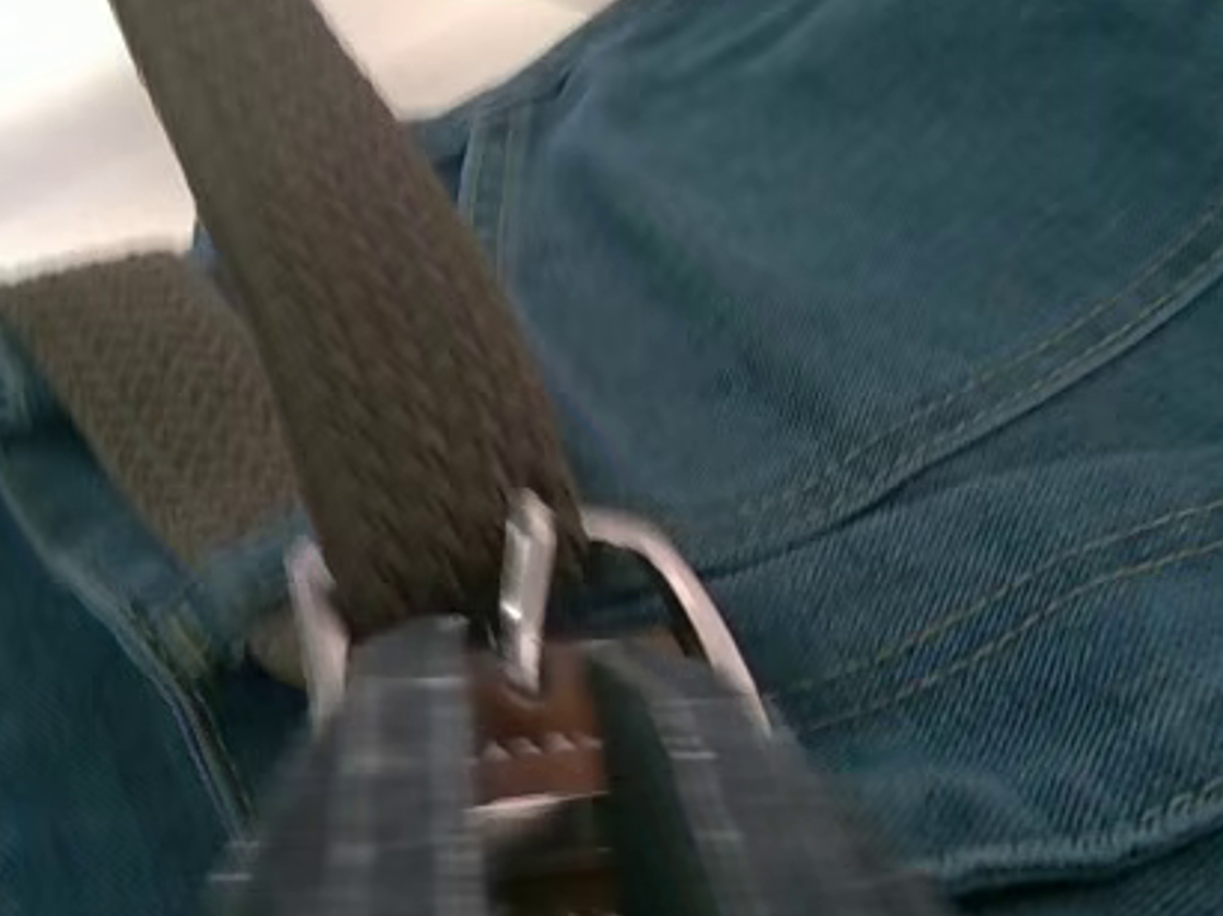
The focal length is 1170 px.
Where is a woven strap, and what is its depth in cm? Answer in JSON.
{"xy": [412, 402], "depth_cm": 11.1}
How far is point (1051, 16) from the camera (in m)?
0.227
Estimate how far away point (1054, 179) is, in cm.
21.2
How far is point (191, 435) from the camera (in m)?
0.161
